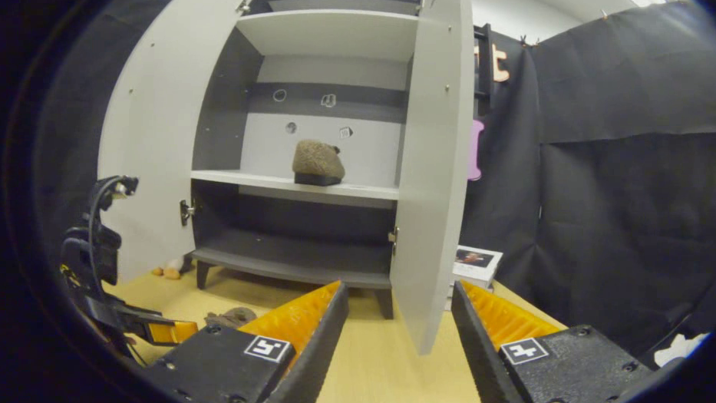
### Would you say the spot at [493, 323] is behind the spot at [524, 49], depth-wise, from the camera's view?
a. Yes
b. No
b. No

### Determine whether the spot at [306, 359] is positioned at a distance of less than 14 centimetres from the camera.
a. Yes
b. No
a. Yes

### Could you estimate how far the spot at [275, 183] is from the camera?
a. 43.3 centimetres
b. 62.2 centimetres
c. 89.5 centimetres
a. 43.3 centimetres

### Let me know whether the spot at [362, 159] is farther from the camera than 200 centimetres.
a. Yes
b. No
b. No

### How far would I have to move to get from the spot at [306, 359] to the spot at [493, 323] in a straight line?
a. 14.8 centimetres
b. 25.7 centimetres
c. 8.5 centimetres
c. 8.5 centimetres

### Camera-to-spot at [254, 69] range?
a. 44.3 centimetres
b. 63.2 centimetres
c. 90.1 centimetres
b. 63.2 centimetres

